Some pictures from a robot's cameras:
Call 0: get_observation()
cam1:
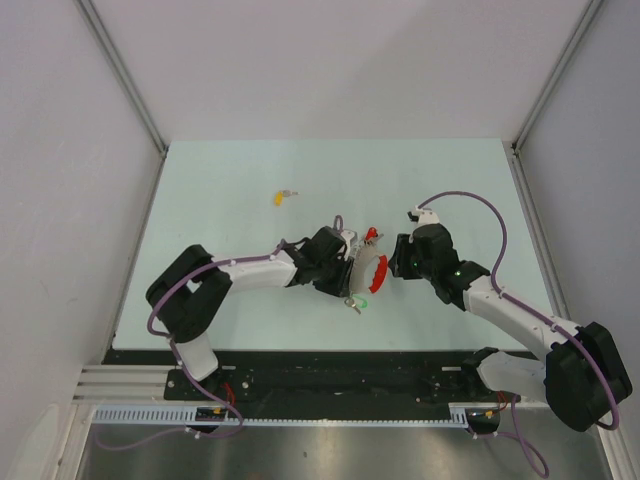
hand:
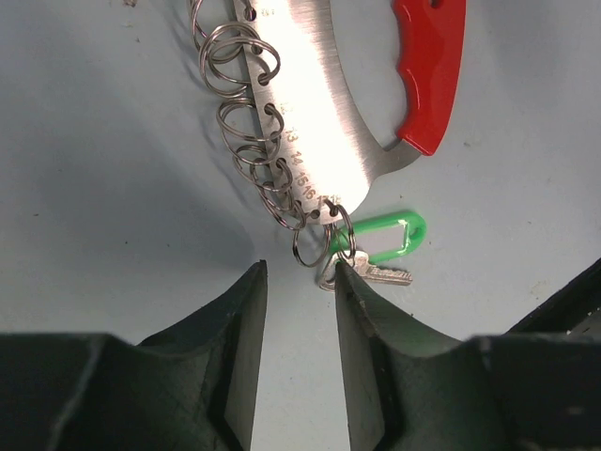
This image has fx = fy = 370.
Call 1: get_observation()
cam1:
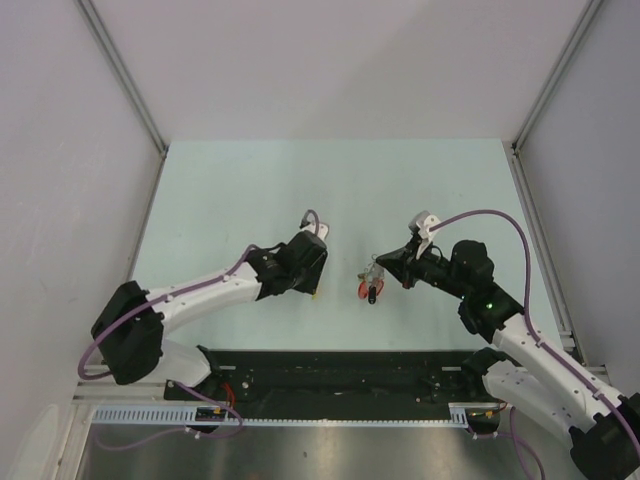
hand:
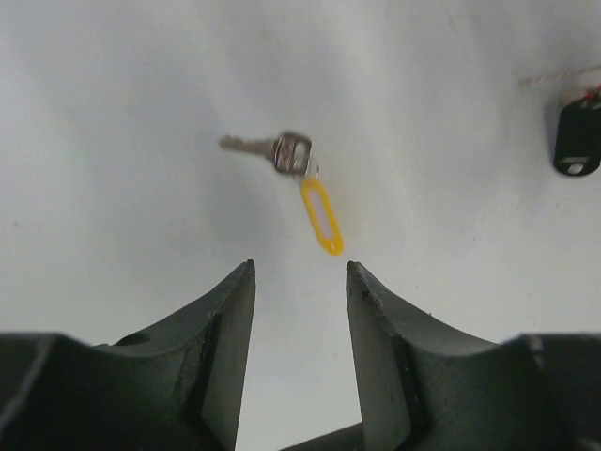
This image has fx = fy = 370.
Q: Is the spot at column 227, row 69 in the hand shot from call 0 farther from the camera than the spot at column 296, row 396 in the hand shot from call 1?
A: no
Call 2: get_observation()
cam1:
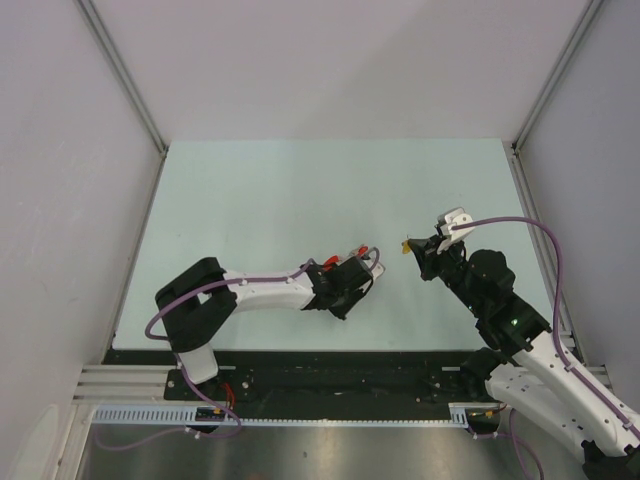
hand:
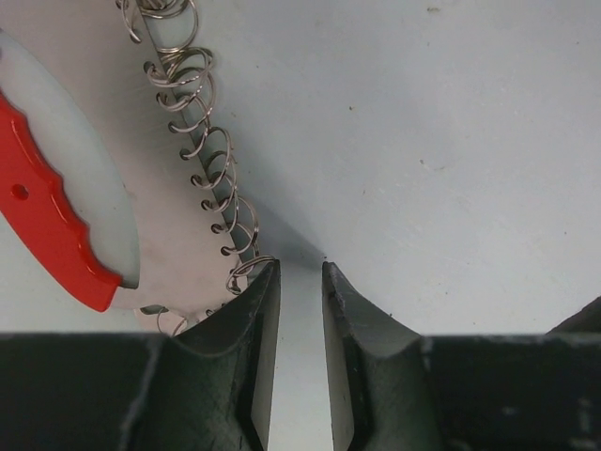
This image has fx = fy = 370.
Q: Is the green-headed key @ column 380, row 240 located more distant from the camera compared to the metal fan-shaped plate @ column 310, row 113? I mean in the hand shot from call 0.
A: yes
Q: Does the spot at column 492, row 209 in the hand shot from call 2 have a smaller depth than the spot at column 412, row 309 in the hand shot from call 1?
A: no
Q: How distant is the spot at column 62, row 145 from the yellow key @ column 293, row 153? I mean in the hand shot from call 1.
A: about 13.4 cm
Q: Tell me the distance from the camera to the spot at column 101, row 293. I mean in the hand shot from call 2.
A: about 16.1 cm
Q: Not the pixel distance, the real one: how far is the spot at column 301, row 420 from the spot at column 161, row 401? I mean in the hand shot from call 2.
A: about 16.9 cm
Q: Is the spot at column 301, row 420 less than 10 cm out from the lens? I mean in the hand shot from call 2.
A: no
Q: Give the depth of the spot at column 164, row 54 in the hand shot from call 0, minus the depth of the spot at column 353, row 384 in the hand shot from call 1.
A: -13.1 cm
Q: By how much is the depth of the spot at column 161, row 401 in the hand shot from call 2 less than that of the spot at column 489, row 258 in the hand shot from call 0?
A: 16.5 cm
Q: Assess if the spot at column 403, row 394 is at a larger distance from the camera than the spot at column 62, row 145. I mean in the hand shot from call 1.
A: no
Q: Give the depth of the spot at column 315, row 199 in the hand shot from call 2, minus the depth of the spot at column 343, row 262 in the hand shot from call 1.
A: -8.5 cm
